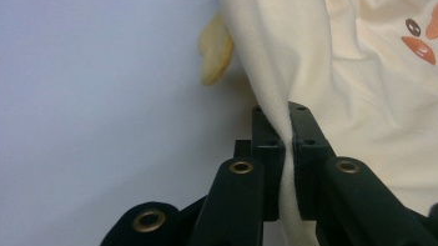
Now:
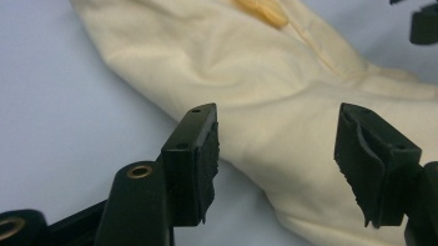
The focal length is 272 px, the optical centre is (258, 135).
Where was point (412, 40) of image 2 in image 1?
moved
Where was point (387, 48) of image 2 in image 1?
out of view
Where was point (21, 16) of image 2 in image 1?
out of view
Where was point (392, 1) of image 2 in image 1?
out of view
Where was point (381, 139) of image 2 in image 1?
on the gripper
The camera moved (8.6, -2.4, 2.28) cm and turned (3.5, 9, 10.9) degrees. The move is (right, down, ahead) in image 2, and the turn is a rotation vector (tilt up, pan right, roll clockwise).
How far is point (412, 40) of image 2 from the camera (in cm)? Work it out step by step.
Same point in image 1: it moved, so can't triangulate
Depth ≈ 16.5 cm
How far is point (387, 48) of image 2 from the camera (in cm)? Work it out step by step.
Same point in image 1: out of view, so can't triangulate
Depth ≈ 27.9 cm
